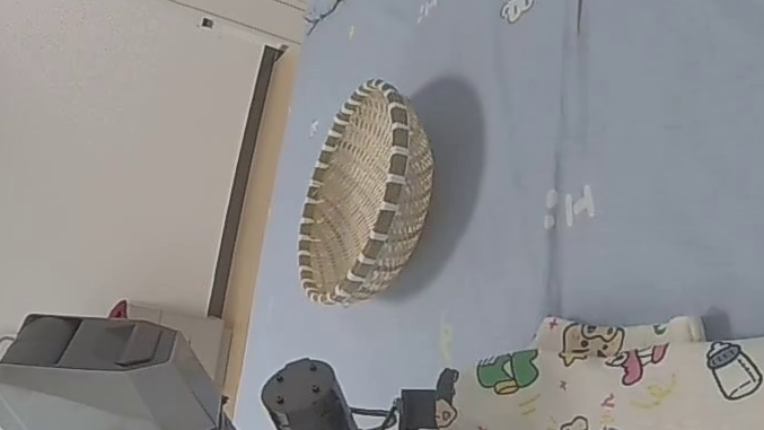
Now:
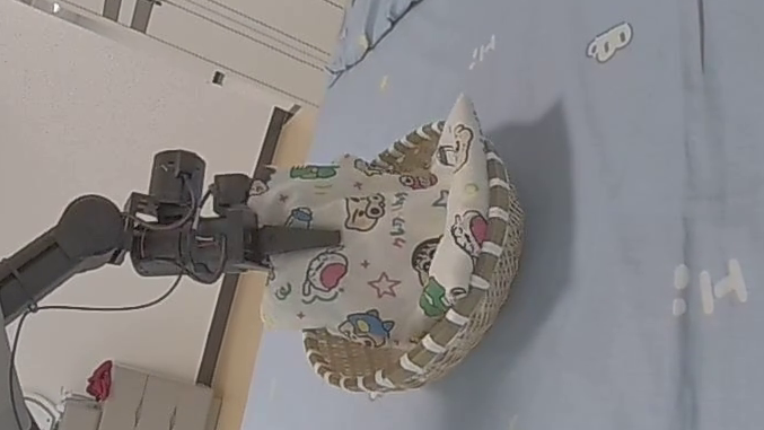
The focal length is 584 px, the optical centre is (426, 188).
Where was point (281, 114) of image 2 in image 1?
[272, 52]
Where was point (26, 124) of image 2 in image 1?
[26, 82]
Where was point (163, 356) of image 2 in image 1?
[175, 291]
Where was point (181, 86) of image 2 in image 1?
[172, 33]
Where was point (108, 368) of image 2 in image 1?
[124, 307]
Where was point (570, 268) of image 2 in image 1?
[482, 193]
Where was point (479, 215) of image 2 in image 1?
[408, 154]
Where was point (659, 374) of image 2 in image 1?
[536, 272]
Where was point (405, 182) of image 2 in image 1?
[356, 130]
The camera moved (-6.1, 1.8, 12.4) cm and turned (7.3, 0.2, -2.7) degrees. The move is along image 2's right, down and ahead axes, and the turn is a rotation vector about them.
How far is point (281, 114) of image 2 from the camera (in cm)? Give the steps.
Same point in image 1: (272, 52)
Lens distortion: small
Corrected for the turn = (272, 52) rotated by (-7.3, -0.2, 2.7) degrees = (278, 122)
Shift in y = 122 - 114 = 8 px, too small to triangulate
Estimated depth: about 374.2 cm
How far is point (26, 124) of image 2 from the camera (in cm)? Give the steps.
Same point in image 1: (26, 82)
Lens distortion: too large to triangulate
Estimated depth: about 295.8 cm
